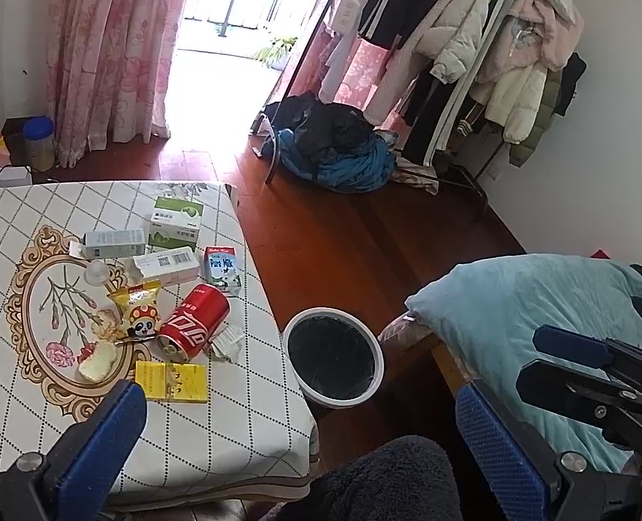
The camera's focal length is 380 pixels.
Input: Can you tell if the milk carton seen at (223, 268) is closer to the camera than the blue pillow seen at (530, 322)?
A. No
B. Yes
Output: B
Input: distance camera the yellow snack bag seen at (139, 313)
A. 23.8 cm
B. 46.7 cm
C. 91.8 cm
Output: B
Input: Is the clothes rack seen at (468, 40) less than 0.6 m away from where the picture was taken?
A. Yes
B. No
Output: B
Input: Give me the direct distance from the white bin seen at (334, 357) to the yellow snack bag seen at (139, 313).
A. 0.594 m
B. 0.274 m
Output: A
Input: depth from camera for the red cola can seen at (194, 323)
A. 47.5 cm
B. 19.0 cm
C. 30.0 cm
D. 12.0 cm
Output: A
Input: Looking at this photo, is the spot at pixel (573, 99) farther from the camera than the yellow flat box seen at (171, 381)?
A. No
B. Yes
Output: B
